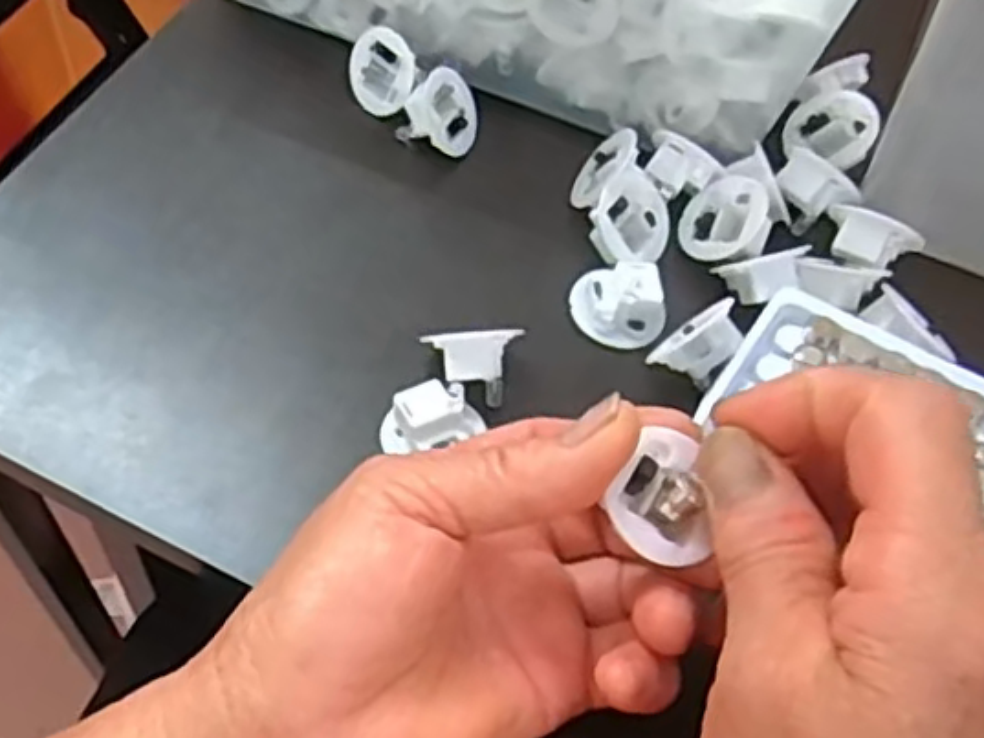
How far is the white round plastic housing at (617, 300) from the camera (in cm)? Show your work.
Edges: (568, 307), (666, 307)
Physical span ~ 3.3 cm
Span in pixels = 666 - 568 = 98 px
Focal length ~ 1030 px
Distance from the camera = focal length * physical span / span in pixels = 1030 * 3.3 / 98 = 34.7 cm
